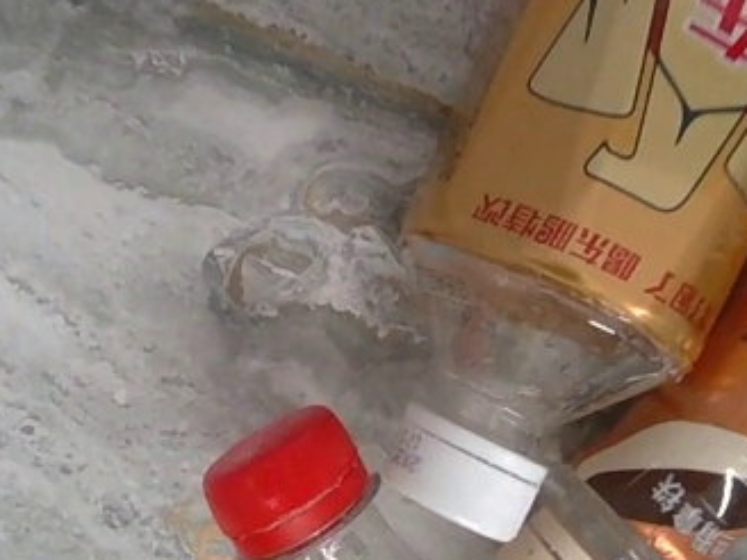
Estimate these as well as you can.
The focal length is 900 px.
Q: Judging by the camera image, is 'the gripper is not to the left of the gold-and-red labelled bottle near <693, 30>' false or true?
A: False
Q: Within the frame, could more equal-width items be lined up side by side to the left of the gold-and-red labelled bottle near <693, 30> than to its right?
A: Yes
